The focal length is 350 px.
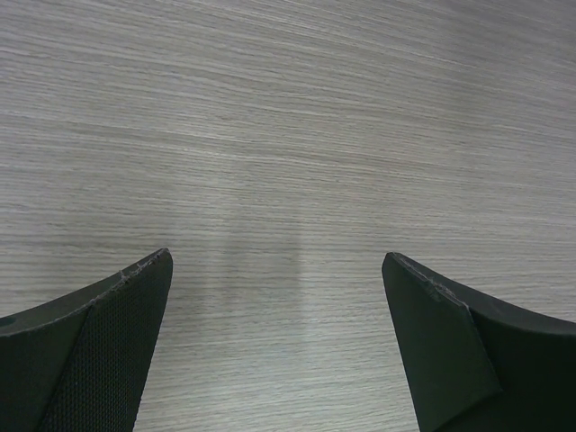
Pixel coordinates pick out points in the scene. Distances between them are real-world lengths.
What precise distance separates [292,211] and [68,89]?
0.499 ft

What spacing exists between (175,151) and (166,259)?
97 millimetres

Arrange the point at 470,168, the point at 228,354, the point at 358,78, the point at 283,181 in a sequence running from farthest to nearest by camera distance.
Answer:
1. the point at 470,168
2. the point at 358,78
3. the point at 283,181
4. the point at 228,354

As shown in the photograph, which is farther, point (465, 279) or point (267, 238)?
point (465, 279)

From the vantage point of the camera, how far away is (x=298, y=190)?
0.796 ft

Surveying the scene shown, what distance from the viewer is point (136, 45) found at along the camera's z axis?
21.9cm

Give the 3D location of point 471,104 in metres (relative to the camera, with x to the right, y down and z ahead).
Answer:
(0.159, -0.099, 0.306)

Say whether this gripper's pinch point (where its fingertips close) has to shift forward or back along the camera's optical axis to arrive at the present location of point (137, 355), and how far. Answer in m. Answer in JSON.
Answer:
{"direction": "back", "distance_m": 0.036}

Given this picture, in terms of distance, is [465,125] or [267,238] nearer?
[267,238]

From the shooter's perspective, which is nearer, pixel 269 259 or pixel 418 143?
pixel 269 259

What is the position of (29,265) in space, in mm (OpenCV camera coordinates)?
(-138, 25, 186)

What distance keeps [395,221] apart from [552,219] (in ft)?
0.564

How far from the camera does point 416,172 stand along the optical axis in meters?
0.277

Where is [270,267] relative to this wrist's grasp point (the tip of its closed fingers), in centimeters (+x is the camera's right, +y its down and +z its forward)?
(-0.9, 1.4, 8.0)

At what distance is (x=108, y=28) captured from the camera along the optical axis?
215 millimetres

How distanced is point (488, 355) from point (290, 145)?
0.191 meters

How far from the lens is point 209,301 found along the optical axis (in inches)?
8.43

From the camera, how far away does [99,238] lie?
199 millimetres

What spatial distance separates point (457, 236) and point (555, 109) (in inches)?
7.27

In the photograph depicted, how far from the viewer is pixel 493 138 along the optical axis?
12.20 inches

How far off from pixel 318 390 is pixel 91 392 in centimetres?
17.3

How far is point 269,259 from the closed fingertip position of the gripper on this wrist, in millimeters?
81

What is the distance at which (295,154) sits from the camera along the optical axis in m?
0.245

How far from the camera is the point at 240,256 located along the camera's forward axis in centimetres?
22.4

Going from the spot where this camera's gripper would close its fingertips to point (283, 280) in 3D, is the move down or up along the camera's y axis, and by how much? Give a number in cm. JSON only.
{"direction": "down", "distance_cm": 2.2}

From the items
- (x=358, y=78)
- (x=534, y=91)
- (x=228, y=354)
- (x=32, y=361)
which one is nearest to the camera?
(x=32, y=361)

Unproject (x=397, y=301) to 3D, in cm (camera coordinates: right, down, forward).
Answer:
(4.1, 3.2, 13.4)
